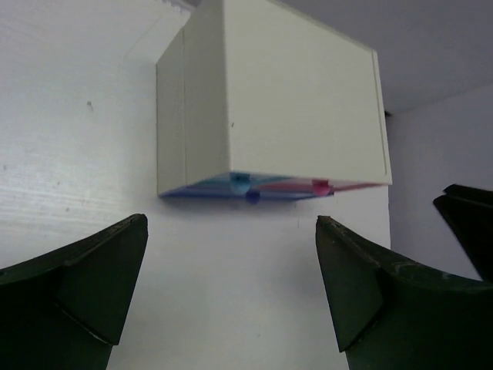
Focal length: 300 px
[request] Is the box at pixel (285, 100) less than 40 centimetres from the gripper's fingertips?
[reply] Yes
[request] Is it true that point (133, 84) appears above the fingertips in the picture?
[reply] Yes
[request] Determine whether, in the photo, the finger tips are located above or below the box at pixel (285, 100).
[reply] Below
